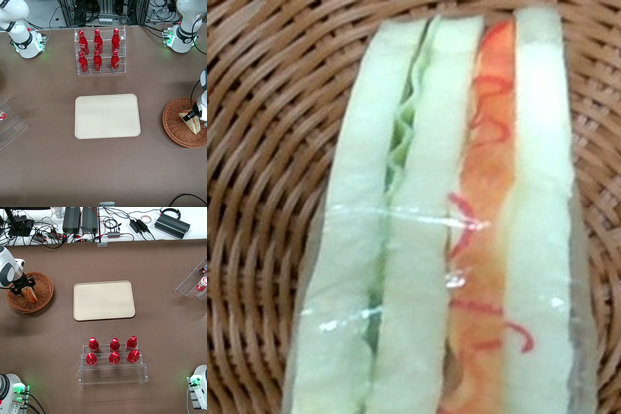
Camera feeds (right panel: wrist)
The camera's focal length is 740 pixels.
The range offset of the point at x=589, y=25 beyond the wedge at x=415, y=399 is 7.4 cm.
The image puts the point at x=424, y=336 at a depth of 12.9 cm.
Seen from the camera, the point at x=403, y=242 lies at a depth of 14.1 cm.
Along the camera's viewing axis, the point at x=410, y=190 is 14.8 cm out.
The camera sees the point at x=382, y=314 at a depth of 13.3 cm.
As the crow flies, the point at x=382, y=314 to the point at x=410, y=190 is 2.8 cm.
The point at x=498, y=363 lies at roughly 12.6 cm from the camera.
